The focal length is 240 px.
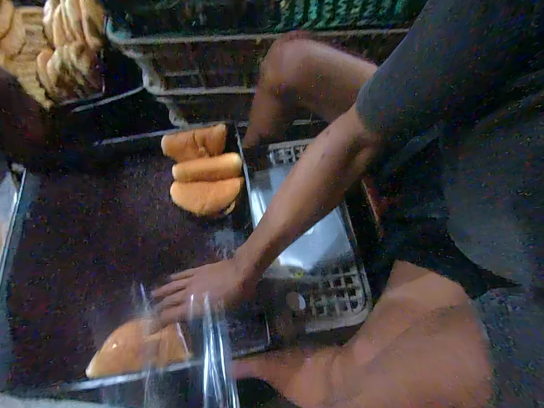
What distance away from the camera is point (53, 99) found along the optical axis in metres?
0.60

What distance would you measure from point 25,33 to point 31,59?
0.06 meters

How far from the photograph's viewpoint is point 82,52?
59.9cm

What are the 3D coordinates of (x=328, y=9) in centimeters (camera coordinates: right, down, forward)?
(9.7, -33.7, 41.0)

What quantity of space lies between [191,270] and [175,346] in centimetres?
12.6

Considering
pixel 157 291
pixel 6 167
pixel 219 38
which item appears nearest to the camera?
pixel 157 291

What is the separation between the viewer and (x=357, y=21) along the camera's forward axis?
42.6 cm

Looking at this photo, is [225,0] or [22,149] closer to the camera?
[225,0]

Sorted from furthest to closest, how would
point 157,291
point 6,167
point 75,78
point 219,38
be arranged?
1. point 75,78
2. point 6,167
3. point 219,38
4. point 157,291

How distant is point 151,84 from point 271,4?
32.5 centimetres

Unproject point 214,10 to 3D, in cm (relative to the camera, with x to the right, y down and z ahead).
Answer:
(-10.1, -34.4, 42.0)

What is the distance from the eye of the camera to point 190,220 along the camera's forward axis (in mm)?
490

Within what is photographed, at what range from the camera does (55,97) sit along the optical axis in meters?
0.60

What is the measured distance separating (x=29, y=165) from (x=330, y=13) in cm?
68.9

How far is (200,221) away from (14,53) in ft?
2.20

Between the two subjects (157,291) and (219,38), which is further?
(219,38)

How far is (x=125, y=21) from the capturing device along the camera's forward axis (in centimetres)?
42.3

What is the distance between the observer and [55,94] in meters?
0.60

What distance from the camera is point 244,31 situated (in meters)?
0.44

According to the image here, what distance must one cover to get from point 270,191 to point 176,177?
19.9 centimetres

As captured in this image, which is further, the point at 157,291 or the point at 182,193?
the point at 182,193

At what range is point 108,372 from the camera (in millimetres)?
360

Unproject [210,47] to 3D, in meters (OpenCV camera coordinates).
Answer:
(-0.120, -0.305, 0.460)
